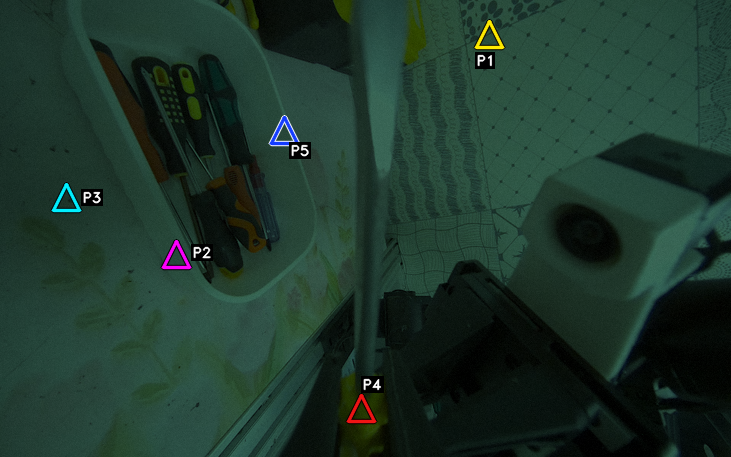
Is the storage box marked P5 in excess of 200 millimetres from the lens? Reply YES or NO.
YES
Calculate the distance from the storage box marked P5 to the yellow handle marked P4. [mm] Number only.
290
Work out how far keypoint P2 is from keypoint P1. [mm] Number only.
669
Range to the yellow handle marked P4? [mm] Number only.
68
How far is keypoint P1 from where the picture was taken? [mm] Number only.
542
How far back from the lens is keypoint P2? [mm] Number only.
200
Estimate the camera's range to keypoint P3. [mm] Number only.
183
